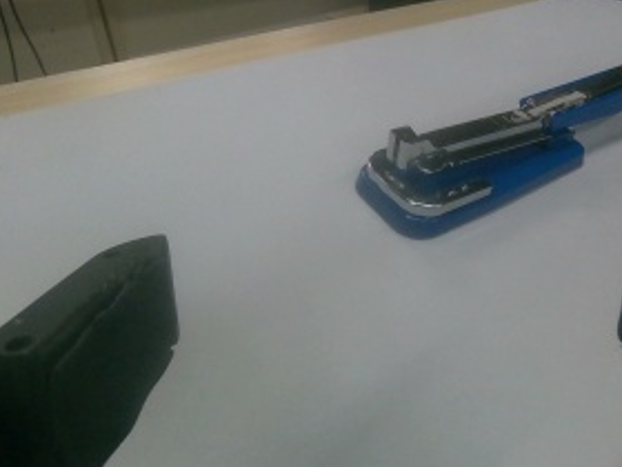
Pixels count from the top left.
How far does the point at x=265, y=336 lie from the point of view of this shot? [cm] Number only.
18.7
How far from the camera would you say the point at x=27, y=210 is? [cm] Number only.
24.2
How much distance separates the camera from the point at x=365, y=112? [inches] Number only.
12.4
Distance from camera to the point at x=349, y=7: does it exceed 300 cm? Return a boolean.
false
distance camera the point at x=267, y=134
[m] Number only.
0.294
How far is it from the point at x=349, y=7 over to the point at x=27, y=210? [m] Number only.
1.695
